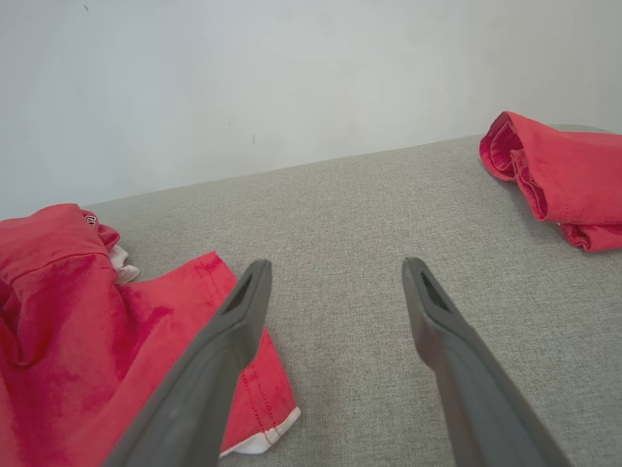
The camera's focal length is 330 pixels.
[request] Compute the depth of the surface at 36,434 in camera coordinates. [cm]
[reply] 17.7 centimetres
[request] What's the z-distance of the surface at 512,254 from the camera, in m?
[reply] 0.206 metres
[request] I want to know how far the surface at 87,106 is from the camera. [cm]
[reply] 59.4 centimetres
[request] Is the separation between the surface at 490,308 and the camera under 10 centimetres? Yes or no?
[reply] no
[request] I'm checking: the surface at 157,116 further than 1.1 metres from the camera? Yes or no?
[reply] no
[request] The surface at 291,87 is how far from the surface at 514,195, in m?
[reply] 0.408 metres
